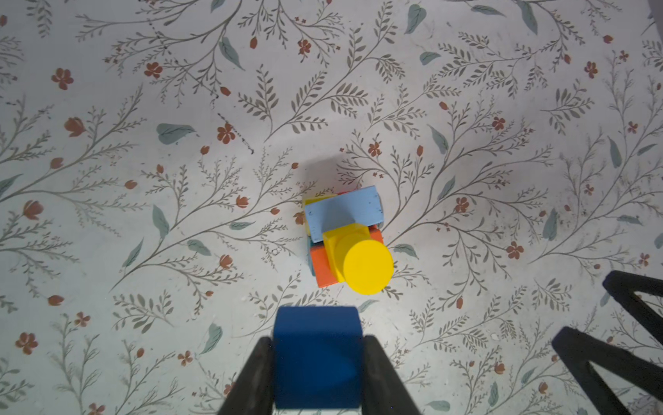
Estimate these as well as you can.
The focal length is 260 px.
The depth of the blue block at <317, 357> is 3.5 inches.
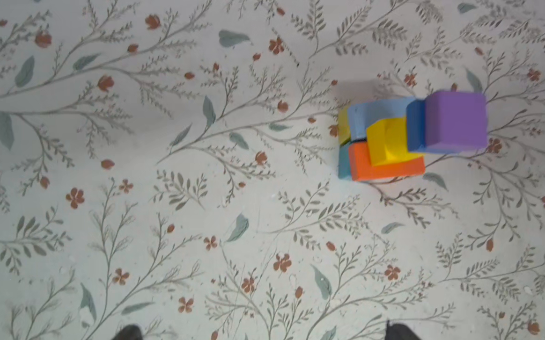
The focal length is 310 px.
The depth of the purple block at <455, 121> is 7.0 inches.
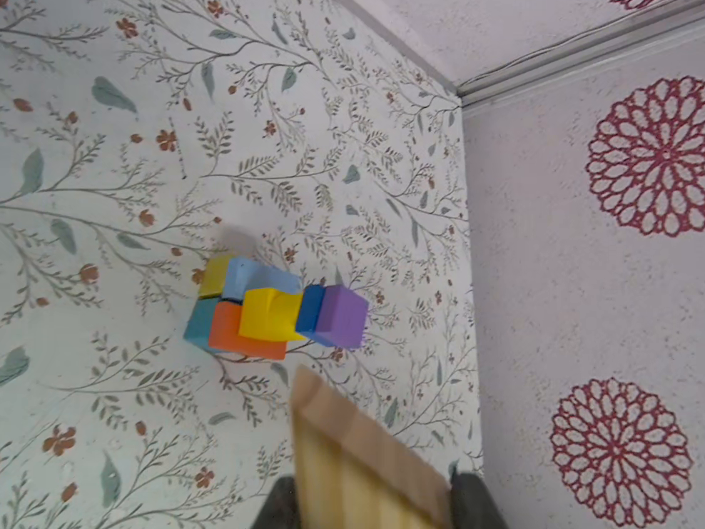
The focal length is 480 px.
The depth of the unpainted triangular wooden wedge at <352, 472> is 3.4 inches.
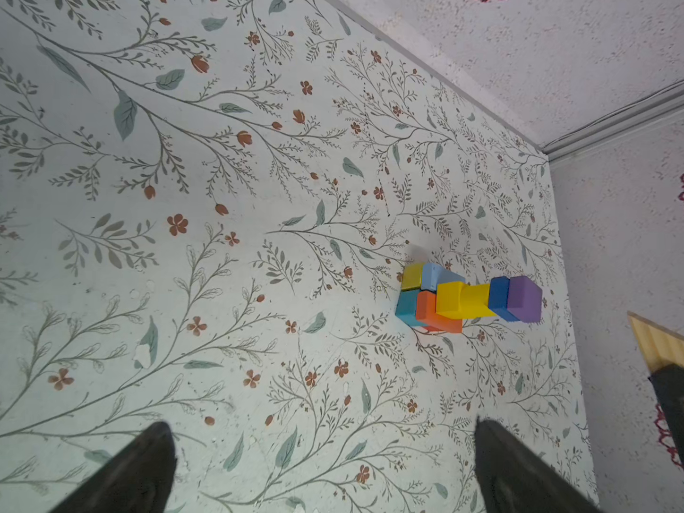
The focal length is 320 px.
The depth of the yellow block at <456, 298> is 13.0 inches.
